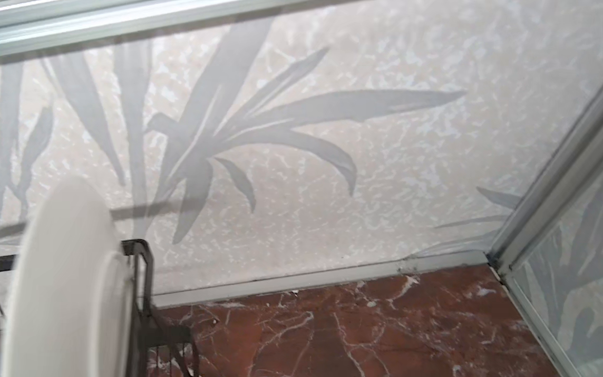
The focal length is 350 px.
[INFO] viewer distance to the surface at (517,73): 16.7 inches
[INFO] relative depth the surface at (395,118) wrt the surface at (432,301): -4.5 inches
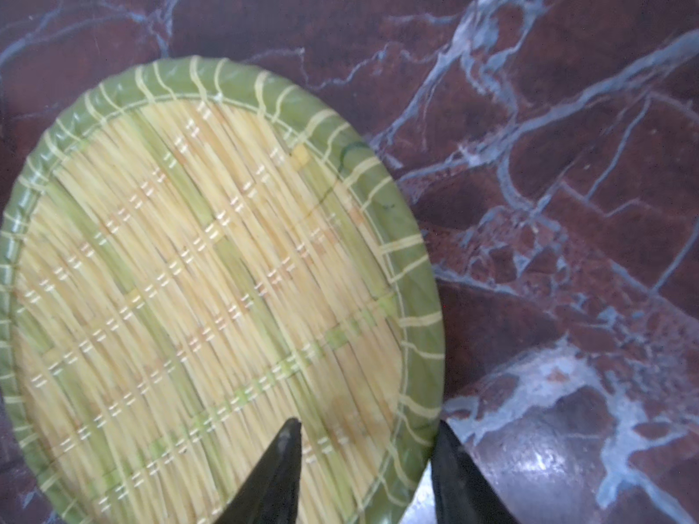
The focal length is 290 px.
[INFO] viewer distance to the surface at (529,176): 3.7 inches
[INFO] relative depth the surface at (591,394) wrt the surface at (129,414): -1.6 inches
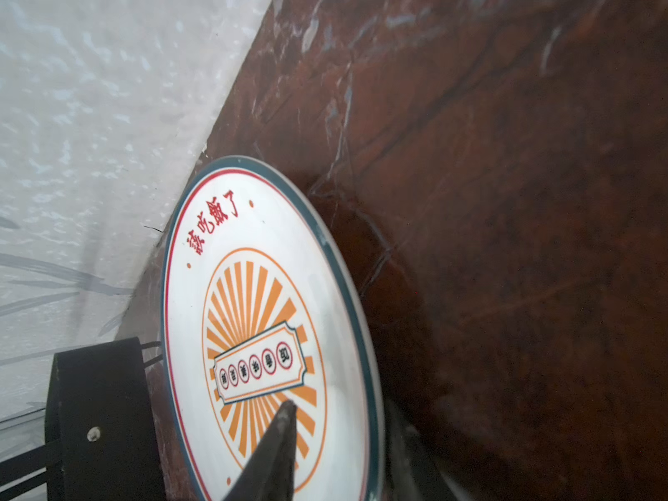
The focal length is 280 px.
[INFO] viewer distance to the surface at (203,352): 7.2 inches
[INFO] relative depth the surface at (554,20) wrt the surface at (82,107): -4.5 inches
